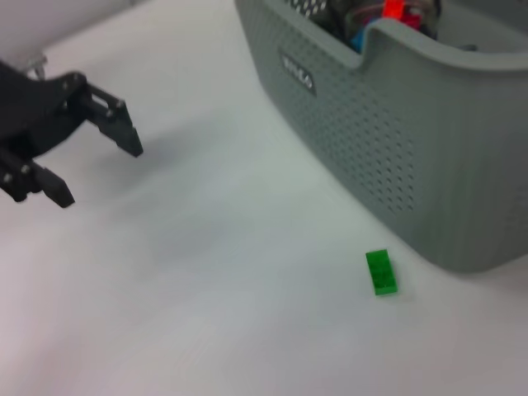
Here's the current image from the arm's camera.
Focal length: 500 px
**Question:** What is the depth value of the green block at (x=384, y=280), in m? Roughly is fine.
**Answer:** Looks like 0.36 meters.

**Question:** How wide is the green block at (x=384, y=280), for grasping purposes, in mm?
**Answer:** 15 millimeters, roughly.

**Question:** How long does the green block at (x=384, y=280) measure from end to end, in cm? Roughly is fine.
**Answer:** 3 centimeters.

